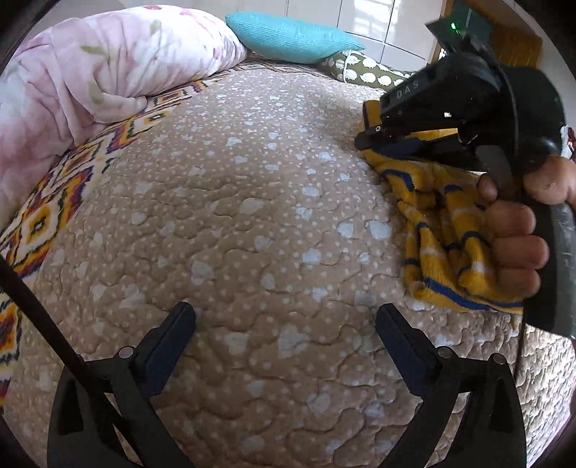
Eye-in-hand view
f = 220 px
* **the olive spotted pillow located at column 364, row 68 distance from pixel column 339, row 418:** 27 inches
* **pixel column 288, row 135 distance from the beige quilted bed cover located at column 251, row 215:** 5 inches
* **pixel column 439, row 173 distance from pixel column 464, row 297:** 4 inches
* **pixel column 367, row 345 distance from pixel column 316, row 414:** 2 inches
